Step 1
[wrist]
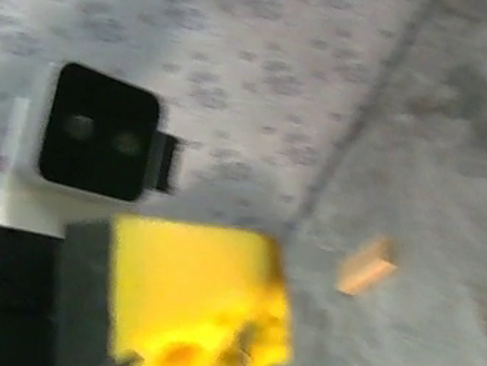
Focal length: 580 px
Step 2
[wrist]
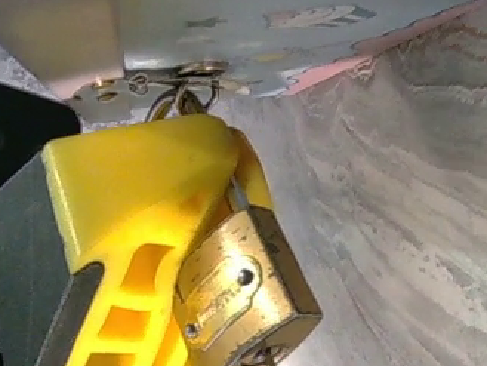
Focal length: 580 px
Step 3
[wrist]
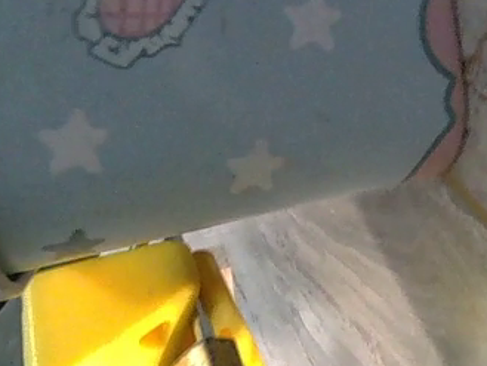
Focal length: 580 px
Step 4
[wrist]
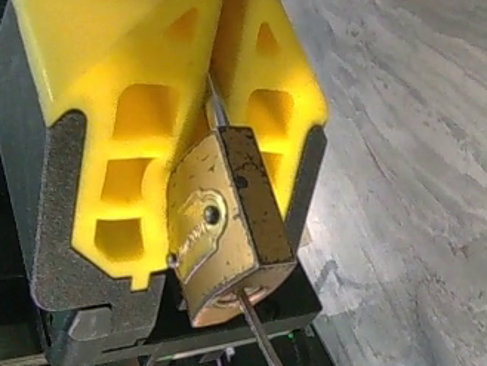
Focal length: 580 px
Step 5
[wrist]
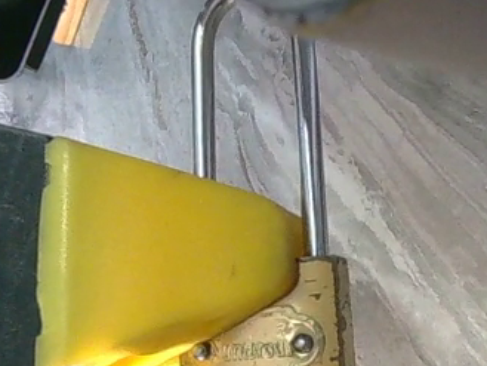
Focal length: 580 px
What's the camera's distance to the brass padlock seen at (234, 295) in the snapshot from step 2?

10.7 cm

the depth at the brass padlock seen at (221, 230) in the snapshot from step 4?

9.6 cm

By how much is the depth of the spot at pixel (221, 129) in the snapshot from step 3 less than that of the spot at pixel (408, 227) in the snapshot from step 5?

6.2 cm

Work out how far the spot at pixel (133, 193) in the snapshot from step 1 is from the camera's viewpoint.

21.5 cm

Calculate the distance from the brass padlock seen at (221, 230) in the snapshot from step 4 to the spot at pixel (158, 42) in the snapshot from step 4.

3.1 cm

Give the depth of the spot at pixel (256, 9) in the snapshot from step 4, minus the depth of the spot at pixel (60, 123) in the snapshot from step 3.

3.9 cm

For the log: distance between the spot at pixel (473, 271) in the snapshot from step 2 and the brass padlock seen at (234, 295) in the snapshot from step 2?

4.7 cm

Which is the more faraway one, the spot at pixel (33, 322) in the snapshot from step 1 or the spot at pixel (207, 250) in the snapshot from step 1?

the spot at pixel (33, 322) in the snapshot from step 1

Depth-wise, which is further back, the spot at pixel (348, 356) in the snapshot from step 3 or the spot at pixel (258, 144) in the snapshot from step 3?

the spot at pixel (348, 356) in the snapshot from step 3

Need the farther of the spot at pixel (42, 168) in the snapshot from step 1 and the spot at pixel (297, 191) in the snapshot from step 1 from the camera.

the spot at pixel (297, 191) in the snapshot from step 1

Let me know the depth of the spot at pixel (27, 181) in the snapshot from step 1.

19.6 cm

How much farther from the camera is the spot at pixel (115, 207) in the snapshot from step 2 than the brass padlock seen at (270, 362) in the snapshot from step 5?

2.2 cm

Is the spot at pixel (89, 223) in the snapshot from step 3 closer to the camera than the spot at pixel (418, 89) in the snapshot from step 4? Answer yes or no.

yes

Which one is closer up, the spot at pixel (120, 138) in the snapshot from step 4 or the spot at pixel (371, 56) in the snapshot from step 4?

the spot at pixel (120, 138) in the snapshot from step 4

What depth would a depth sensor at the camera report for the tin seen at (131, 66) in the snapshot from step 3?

6.1 cm

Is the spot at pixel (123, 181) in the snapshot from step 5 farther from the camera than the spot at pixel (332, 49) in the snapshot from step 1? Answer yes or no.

no

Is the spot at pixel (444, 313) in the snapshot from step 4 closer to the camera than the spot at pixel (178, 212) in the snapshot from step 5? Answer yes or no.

no

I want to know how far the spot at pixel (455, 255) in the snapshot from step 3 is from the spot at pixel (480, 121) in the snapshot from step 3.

2.3 cm

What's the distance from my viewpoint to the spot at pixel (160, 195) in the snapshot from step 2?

11.3 cm

